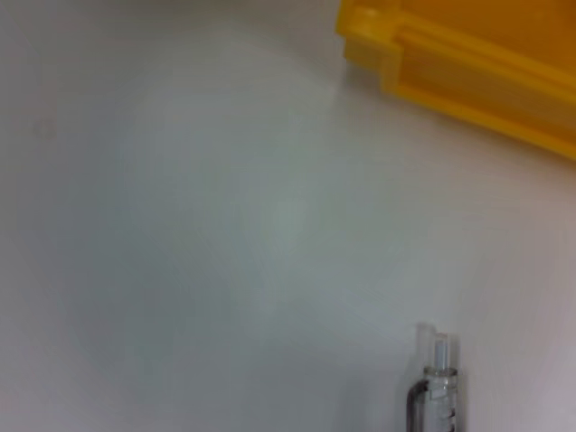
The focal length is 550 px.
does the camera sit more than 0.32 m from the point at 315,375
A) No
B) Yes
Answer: A)
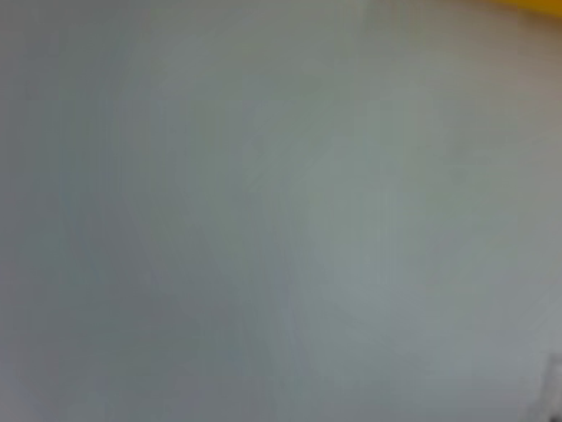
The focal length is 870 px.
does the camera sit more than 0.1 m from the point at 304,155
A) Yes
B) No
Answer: A)
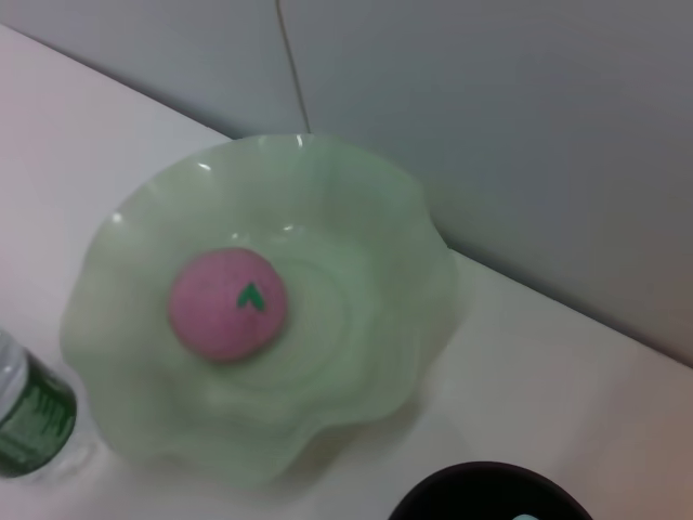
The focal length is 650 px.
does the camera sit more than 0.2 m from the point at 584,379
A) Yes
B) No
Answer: A)
